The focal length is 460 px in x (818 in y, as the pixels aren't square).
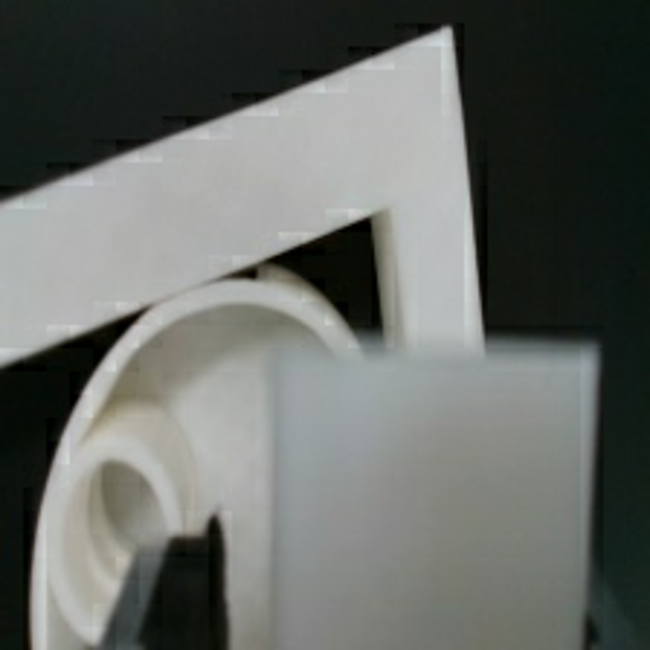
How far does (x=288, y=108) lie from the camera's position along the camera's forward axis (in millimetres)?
108

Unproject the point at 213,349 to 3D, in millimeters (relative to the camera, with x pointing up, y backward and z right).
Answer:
(-5, -133, -34)

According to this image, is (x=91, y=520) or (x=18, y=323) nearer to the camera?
(x=18, y=323)

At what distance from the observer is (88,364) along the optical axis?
13.8cm

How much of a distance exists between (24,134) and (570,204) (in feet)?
0.545

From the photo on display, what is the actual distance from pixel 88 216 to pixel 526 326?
0.130 metres

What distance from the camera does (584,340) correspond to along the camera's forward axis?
155 mm

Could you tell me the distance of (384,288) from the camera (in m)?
0.137

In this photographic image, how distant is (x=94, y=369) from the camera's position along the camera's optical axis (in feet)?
0.454

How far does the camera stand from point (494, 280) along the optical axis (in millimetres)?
149

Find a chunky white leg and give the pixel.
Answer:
[436,494]

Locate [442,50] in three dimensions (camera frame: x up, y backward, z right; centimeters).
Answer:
(3.7, -11.2, 2.8)

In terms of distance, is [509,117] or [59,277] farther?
[509,117]

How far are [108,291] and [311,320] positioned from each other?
4.8 cm

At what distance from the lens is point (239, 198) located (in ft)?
0.359

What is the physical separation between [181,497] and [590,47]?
145 millimetres

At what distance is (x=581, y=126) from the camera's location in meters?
0.147

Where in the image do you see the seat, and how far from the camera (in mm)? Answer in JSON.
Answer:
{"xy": [181, 372], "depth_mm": 132}
